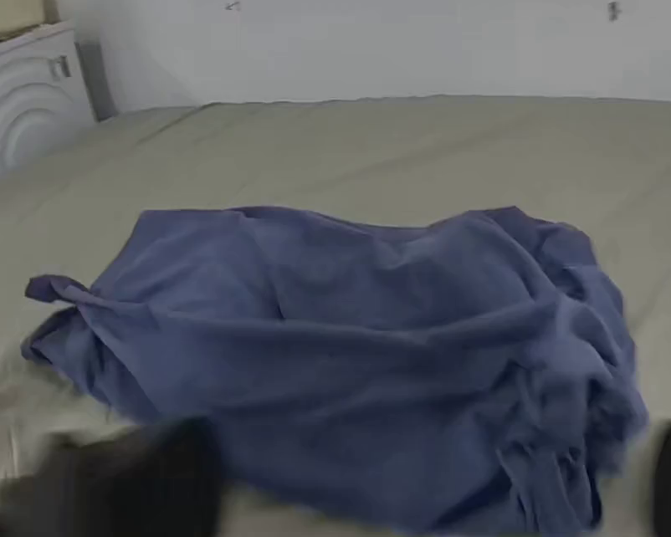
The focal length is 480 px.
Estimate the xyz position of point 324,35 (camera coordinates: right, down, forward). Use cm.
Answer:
(-4.7, -58.9, 112.2)

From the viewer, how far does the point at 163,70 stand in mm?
1415

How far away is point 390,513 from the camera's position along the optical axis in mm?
258

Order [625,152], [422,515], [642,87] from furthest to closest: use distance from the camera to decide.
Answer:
1. [642,87]
2. [625,152]
3. [422,515]

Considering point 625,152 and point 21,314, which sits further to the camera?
point 625,152

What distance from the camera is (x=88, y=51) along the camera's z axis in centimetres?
152.2

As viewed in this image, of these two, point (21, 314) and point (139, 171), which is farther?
point (139, 171)

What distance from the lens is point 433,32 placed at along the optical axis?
100.0 centimetres

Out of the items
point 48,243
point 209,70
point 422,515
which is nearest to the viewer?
point 422,515

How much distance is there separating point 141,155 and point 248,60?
0.485 meters

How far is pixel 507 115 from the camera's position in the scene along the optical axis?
0.804 metres

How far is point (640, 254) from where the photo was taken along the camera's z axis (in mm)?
399

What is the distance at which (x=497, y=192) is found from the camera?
1.817ft

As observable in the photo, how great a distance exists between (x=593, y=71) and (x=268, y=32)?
2.778 feet

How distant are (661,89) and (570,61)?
0.750 feet

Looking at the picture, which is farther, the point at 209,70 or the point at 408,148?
the point at 209,70

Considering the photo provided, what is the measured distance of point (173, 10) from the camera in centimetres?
127.4

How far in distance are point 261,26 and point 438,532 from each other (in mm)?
1262

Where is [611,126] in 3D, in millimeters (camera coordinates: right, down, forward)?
(464, -238, 686)

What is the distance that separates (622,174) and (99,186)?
88.7 cm

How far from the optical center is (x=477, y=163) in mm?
632

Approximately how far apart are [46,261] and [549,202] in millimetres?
686

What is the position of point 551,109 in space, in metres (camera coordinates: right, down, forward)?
(0.413, -0.307, 0.815)
